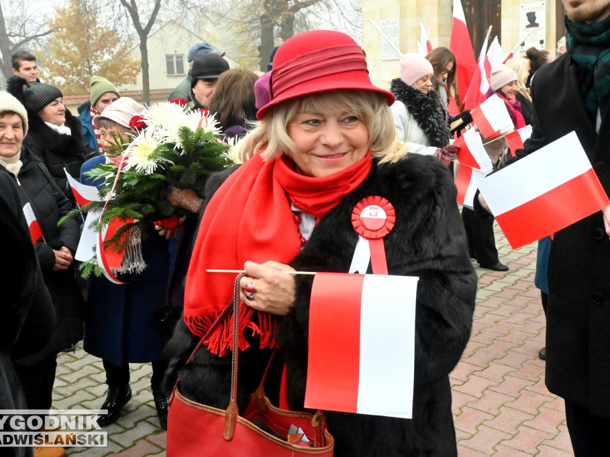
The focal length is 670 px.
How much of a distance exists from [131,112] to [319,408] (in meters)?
3.40

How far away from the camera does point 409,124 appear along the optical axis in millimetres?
6155

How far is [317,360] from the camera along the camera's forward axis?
198 cm

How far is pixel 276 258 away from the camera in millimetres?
2177

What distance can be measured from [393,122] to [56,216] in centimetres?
278

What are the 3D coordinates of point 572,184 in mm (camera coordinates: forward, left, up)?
(2185, -874, 143)

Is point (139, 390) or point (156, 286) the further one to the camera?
point (139, 390)

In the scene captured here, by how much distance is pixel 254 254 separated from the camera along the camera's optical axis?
220 centimetres

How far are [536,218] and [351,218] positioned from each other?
0.66m

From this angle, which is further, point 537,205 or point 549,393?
point 549,393

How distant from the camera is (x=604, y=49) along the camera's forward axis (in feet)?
7.29

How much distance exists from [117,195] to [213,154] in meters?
0.56

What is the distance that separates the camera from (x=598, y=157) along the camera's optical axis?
88.7 inches

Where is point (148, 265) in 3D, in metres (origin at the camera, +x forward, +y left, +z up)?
(4.10, 0.95, -0.23)

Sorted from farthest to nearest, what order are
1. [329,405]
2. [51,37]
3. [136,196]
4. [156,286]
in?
[51,37]
[156,286]
[136,196]
[329,405]

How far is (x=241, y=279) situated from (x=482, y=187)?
940 millimetres

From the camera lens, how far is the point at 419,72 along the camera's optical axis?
21.3 feet

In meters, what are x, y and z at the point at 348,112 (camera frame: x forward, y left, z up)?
(2.19, -0.14, 0.38)

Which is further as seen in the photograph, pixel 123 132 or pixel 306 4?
pixel 306 4

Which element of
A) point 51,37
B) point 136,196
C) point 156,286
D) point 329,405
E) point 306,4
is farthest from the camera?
point 51,37

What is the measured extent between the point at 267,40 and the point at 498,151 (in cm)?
2052

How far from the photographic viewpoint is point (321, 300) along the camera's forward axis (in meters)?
1.98

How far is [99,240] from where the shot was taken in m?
3.59
